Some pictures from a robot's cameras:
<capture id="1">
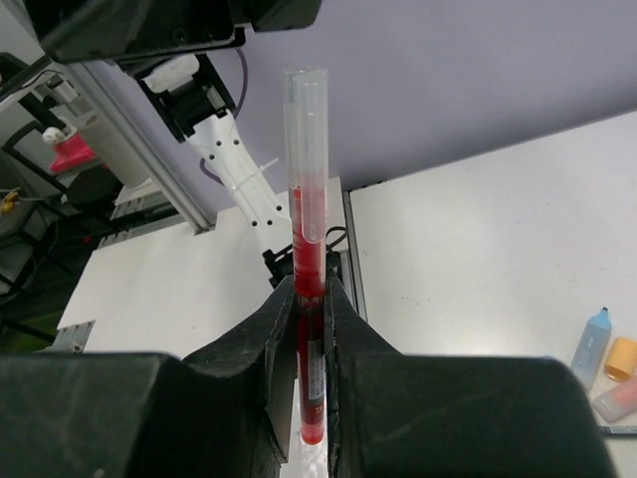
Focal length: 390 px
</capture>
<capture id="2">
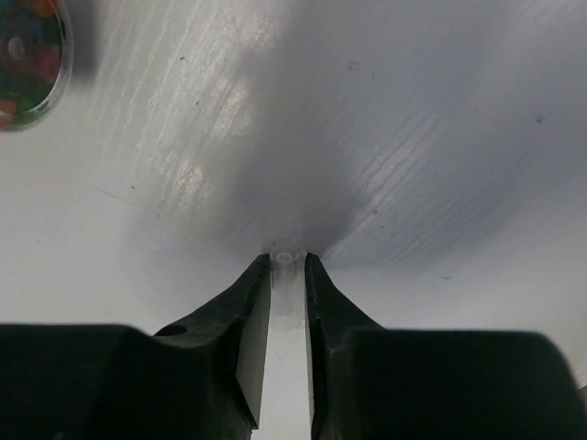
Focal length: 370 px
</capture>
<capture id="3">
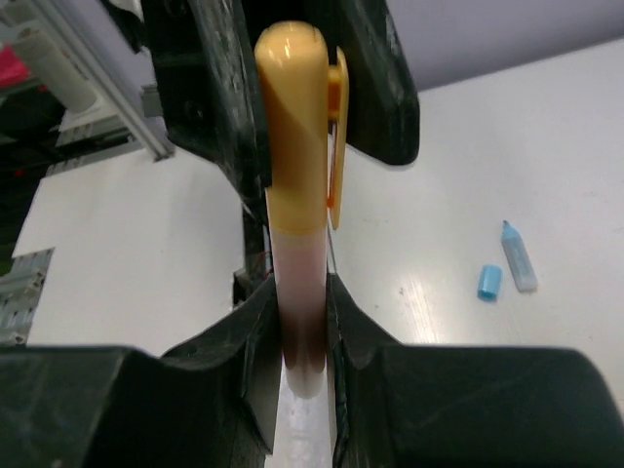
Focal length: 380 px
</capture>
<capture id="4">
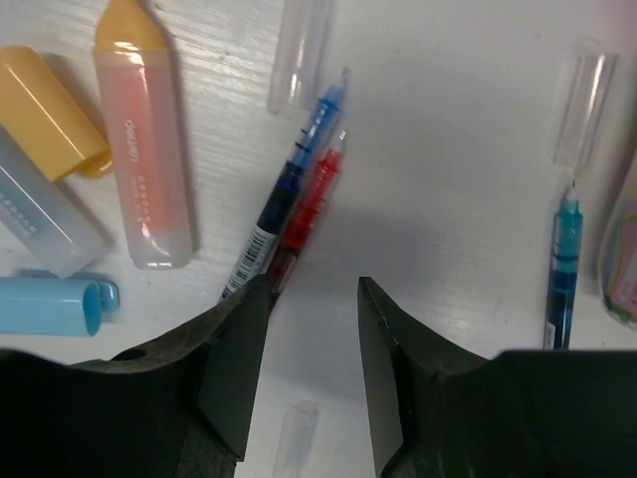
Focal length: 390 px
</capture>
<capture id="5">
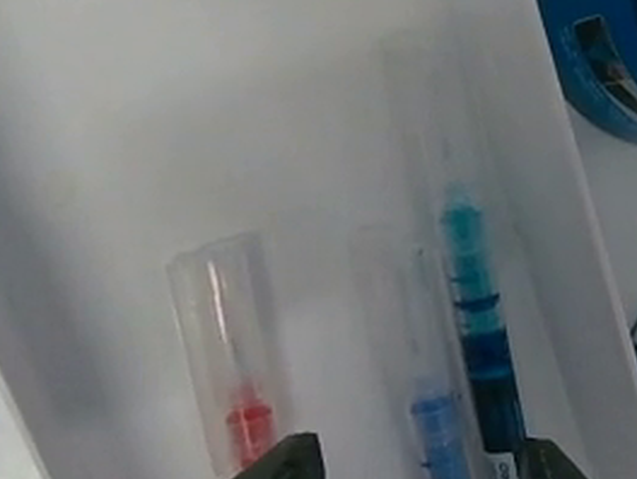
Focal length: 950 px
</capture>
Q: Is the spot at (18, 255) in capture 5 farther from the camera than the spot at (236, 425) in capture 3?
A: yep
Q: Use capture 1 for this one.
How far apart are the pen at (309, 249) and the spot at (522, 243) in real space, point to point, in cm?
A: 52.1
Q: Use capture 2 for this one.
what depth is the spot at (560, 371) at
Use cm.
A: 3.2
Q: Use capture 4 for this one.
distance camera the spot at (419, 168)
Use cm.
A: 15.3
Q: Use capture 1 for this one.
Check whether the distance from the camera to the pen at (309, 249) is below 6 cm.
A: nope
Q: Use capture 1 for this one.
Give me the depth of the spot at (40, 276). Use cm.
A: 242.0
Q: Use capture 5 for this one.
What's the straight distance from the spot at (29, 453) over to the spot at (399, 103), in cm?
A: 9.8
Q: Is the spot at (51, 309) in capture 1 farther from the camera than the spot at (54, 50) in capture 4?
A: yep
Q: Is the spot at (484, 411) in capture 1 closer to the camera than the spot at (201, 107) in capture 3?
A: yep
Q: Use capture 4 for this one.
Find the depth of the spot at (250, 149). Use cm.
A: 14.7
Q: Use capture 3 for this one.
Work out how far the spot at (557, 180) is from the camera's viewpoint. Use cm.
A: 55.6
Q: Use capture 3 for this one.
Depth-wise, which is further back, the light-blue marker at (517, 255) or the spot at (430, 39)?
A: spot at (430, 39)
